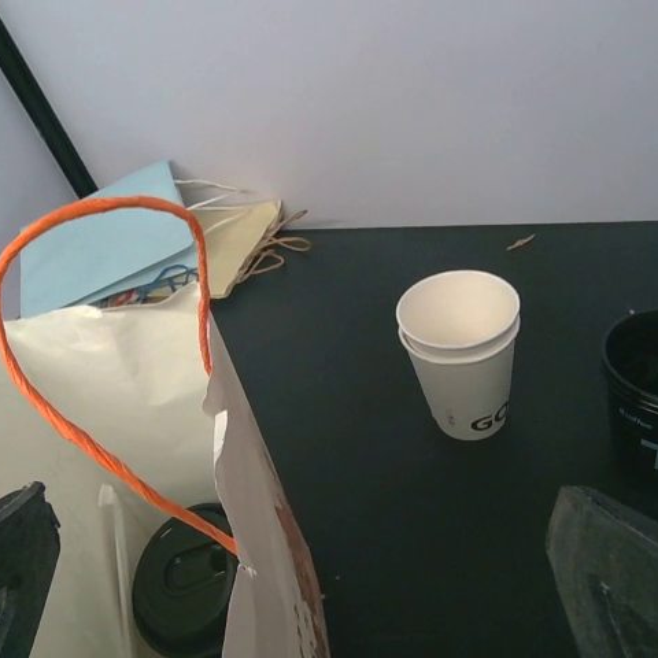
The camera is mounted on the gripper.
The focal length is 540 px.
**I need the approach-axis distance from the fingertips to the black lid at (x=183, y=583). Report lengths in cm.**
14.0 cm.

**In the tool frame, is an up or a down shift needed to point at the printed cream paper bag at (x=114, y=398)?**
Down.

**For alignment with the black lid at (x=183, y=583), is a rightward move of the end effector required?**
No.

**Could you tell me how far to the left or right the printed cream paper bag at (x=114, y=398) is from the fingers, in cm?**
Left: 10.3 cm.

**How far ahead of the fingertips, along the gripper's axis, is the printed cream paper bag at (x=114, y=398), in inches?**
7.1 in.

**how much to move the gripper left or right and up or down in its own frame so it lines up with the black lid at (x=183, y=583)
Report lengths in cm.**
Left: 6.5 cm, down: 19.4 cm.

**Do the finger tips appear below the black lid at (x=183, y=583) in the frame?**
No.

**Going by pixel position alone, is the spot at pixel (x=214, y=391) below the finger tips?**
No.

